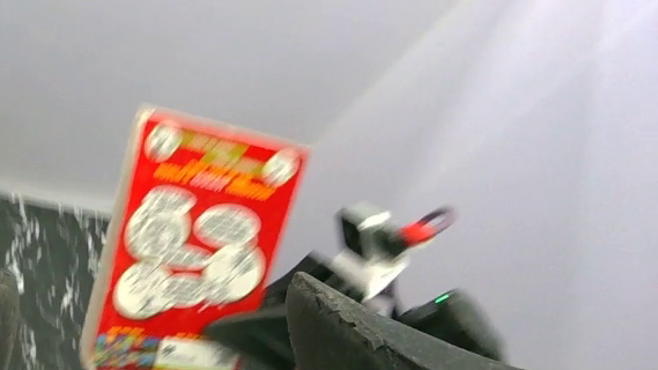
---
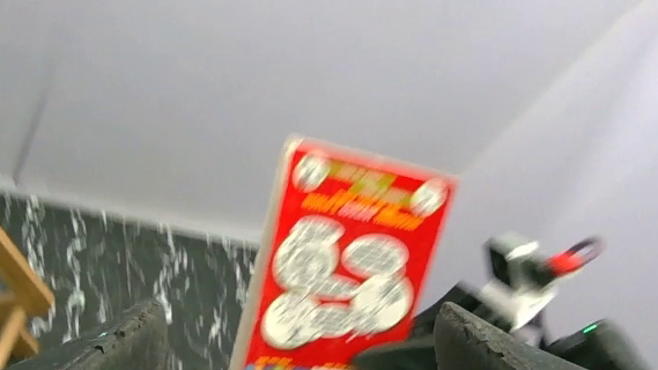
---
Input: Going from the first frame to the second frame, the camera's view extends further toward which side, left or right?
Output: left
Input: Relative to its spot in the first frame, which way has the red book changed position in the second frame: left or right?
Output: right
